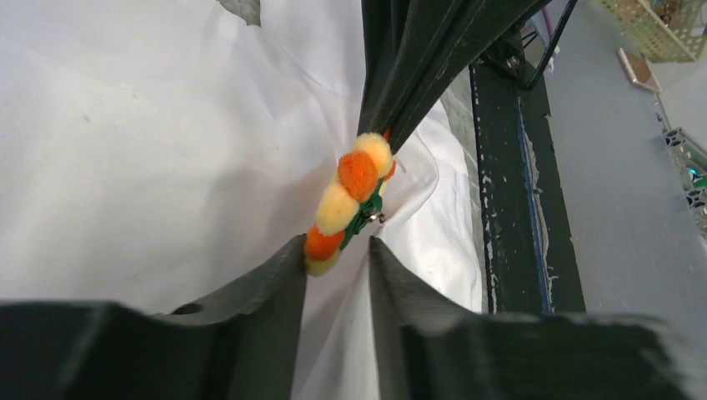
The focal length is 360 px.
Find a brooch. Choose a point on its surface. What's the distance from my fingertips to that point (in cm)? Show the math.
Where the fingertips would meet: at (337, 244), depth: about 14.9 cm
Brooch: at (343, 205), depth: about 11.8 cm
Ahead = object depth - fingertip depth = 11.8 - 14.9 = -3.1 cm
Right of the fingertips: about 0.3 cm
Down from the fingertips: about -1.6 cm
Straight-line distance = sqrt(ahead^2 + right^2 + down^2) = sqrt((-3.1)^2 + 0.3^2 + (-1.6)^2) = 3.5 cm
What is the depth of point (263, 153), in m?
0.193
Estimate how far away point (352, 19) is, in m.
0.218
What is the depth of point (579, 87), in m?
0.488
